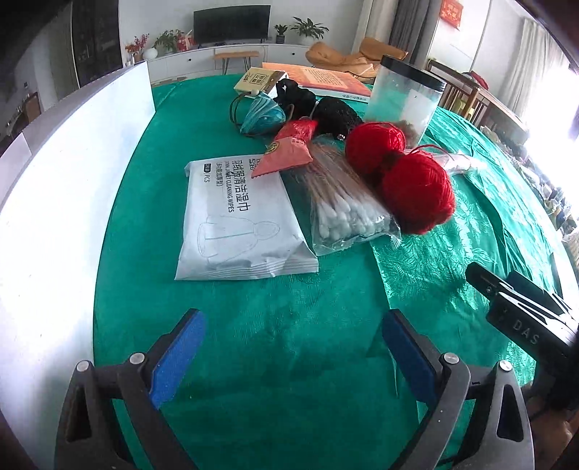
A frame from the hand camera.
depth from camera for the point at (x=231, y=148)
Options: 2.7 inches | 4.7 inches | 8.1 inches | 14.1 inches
8.1 inches
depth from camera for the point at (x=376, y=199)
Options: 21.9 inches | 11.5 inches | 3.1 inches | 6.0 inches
6.0 inches
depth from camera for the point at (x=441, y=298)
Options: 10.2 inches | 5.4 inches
5.4 inches
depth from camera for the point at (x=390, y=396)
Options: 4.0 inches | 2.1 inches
4.0 inches
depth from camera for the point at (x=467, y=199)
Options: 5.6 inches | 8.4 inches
8.4 inches
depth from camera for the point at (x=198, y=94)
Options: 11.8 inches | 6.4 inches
11.8 inches
